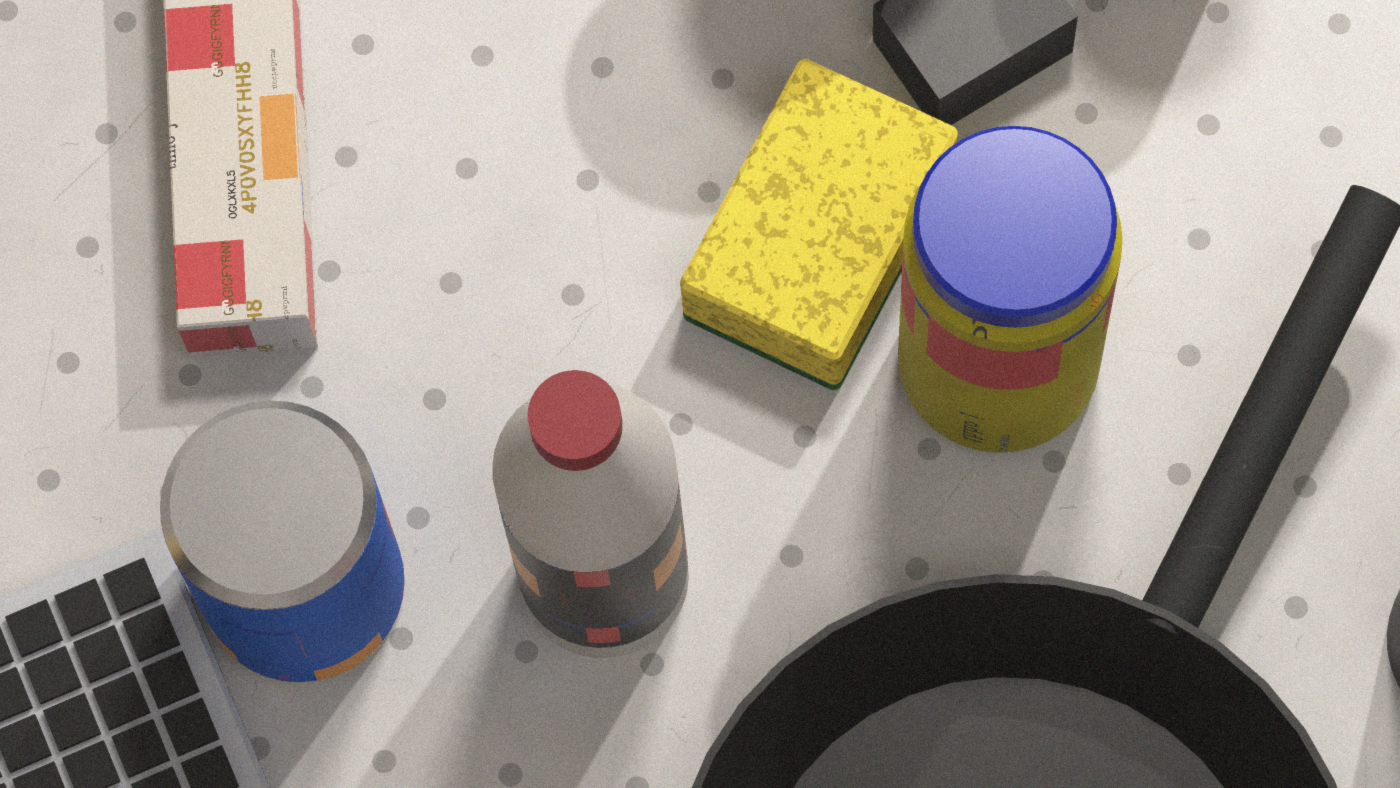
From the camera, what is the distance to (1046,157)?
1.445 m

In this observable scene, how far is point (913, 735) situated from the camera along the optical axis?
153.6 cm

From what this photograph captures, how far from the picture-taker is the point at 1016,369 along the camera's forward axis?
4.837 feet

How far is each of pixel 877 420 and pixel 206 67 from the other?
280 mm

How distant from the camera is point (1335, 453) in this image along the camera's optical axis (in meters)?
1.568

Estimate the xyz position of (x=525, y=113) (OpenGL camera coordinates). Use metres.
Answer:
(-0.066, 0.106, -1.619)

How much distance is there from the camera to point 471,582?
1563mm

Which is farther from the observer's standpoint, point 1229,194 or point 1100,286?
point 1229,194

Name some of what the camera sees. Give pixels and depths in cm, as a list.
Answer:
- sponge (814, 225): 156.0 cm
- bottle (593, 515): 141.0 cm

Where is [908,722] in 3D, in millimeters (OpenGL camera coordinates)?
(75, -118, -1538)

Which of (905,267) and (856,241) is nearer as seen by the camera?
(905,267)

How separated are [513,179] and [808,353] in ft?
0.458

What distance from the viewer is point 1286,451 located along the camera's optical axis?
1.519 m

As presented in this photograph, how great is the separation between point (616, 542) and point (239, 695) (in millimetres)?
199

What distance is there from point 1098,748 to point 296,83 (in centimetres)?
38.3

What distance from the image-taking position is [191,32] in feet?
5.228

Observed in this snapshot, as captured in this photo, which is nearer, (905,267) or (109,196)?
(905,267)

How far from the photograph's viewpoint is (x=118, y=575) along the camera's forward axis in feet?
5.085
